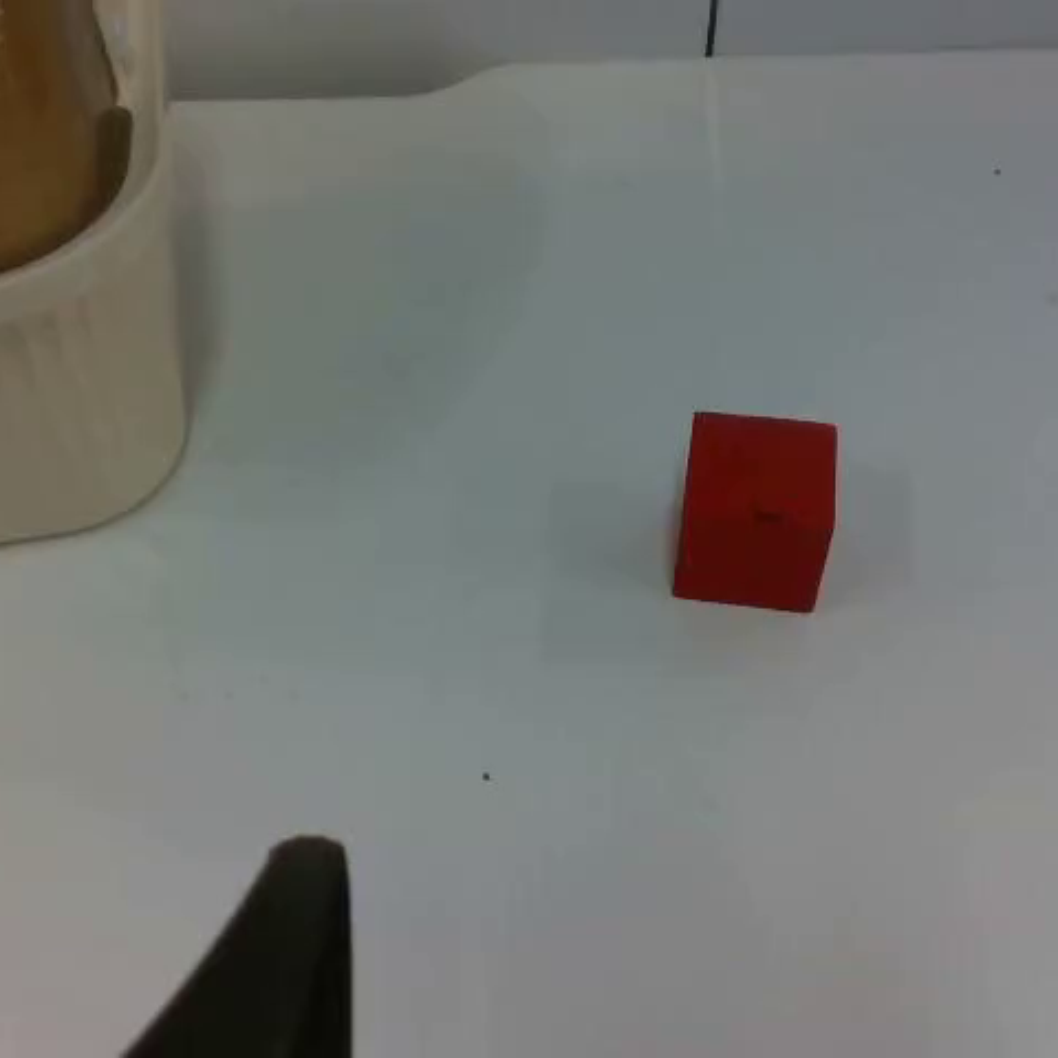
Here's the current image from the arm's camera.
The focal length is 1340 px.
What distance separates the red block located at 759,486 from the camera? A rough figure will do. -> 0.45 m
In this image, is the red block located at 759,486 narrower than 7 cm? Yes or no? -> Yes
